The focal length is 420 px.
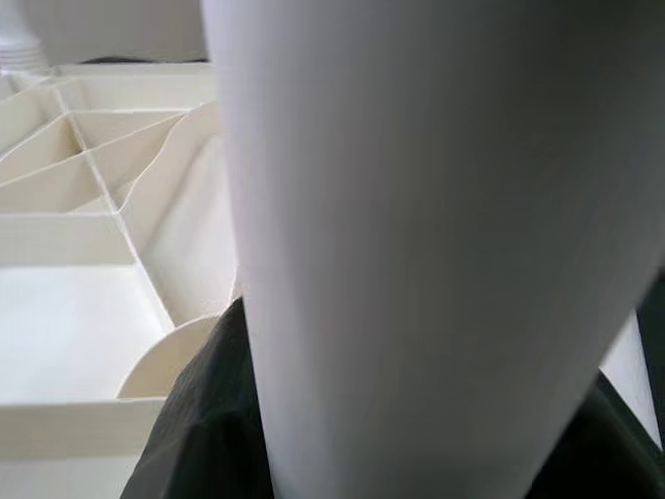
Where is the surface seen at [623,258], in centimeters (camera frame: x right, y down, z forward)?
(3.4, 0.2, 4.9)

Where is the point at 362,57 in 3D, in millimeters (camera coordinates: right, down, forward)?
(3, -17, 39)

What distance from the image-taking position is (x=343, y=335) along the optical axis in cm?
5.2

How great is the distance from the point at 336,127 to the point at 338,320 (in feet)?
0.076

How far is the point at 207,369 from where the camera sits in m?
0.063

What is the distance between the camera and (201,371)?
0.064m

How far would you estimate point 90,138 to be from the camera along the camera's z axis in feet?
1.092

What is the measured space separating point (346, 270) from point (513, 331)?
0.069 feet

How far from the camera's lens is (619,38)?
37mm

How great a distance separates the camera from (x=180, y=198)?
278 millimetres

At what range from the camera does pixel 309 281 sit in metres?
0.051

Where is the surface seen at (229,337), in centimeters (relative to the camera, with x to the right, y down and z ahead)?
(-1.7, 1.5, 6.9)

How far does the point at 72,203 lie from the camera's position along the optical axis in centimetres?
25.9

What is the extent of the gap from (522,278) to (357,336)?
0.020m

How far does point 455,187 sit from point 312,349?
27mm

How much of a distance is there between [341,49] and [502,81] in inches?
0.59

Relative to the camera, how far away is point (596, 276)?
0.048 m
